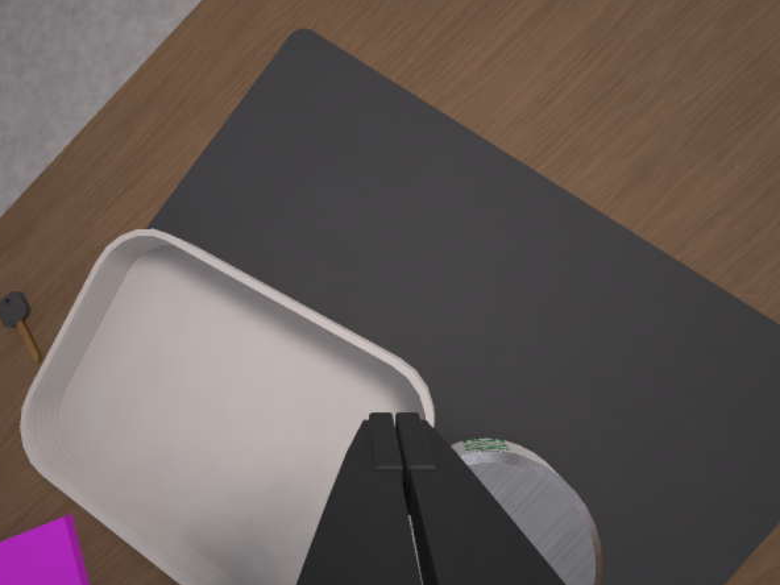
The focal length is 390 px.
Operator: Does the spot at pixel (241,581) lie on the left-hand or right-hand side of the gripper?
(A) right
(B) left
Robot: (B)
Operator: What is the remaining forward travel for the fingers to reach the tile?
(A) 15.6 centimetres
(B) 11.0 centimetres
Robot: (B)
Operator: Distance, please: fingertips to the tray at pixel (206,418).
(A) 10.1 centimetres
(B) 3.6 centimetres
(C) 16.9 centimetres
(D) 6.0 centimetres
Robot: (C)
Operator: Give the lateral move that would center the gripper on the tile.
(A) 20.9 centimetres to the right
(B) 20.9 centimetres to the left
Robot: (B)
